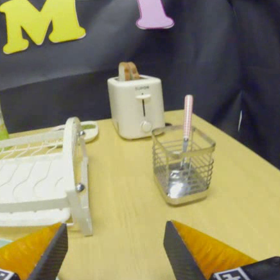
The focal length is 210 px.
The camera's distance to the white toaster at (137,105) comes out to 49 cm.
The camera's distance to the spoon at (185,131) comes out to 32 cm.
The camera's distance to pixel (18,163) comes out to 42 cm.
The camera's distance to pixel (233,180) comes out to 34 cm.
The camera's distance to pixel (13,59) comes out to 65 cm.
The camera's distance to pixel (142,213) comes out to 28 cm.
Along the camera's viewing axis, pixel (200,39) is 79 cm out.
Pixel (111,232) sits 25 cm from the camera.
